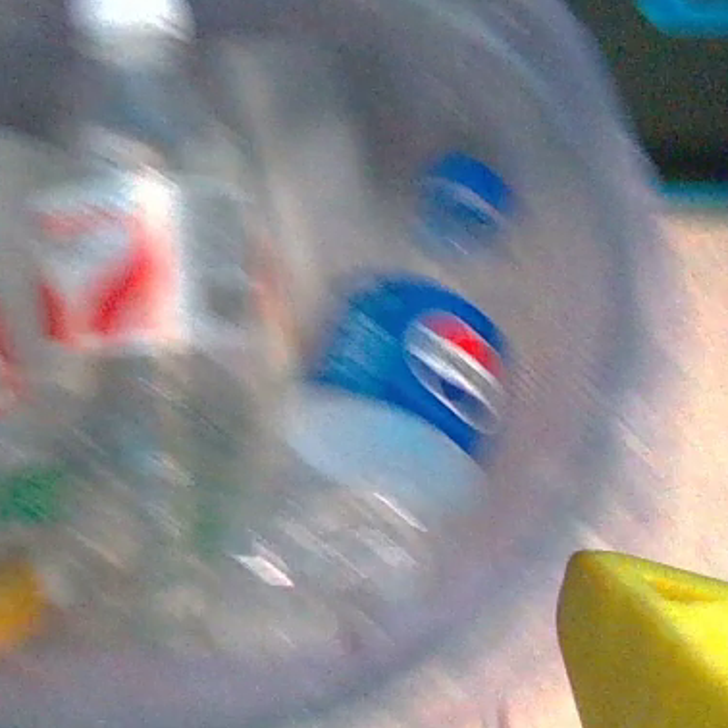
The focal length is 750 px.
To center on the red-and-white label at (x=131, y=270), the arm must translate left.
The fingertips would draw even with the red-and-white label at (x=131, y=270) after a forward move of 13 centimeters.
